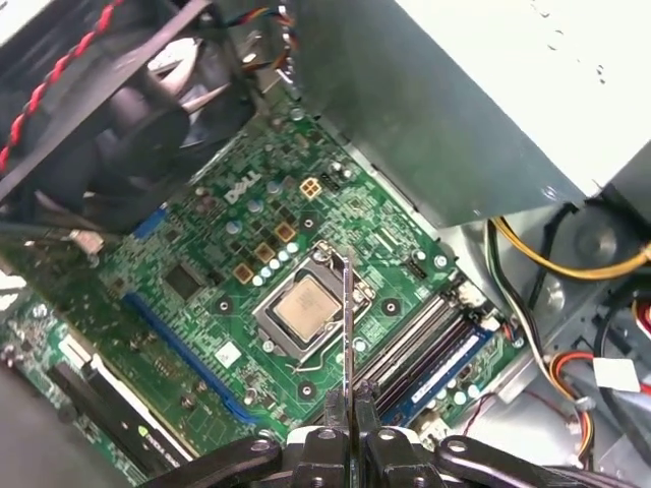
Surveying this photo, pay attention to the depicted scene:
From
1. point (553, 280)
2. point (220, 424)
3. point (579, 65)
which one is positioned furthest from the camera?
point (553, 280)

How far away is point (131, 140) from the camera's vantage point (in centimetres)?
14.5

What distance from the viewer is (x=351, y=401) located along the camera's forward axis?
0.467 feet

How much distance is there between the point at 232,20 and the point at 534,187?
14.2 centimetres

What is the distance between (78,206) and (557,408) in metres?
0.31

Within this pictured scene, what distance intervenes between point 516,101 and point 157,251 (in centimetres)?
21.7

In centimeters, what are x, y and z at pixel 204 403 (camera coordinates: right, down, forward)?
(-6.6, 8.5, 22.3)

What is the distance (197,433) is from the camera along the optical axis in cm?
19.5

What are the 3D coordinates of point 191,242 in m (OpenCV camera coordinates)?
(-0.084, -0.004, 0.256)

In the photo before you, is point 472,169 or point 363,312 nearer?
point 472,169

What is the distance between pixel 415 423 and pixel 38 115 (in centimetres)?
24.5

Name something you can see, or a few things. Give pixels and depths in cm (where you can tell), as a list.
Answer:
- yellow cable (554, 266)
- CPU socket (303, 308): 25.1 cm
- motherboard (219, 245): 25.6 cm

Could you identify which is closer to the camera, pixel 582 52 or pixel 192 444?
pixel 582 52

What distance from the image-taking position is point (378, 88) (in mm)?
175

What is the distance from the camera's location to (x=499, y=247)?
0.27 metres

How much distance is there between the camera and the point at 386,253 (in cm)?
25.9

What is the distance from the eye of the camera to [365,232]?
0.26m

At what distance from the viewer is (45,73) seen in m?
0.11
